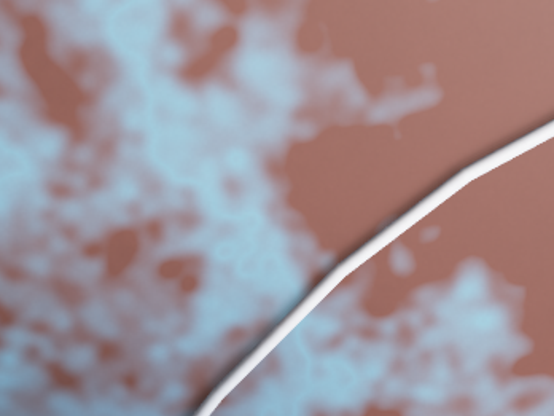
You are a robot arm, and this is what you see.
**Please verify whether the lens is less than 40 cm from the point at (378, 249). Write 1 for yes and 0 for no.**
1

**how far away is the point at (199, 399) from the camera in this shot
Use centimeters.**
20.6

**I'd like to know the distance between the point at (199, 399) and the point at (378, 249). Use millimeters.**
53

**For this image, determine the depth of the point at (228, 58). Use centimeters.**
18.0

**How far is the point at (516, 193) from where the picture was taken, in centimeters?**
19.3

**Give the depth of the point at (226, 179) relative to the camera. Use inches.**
7.4

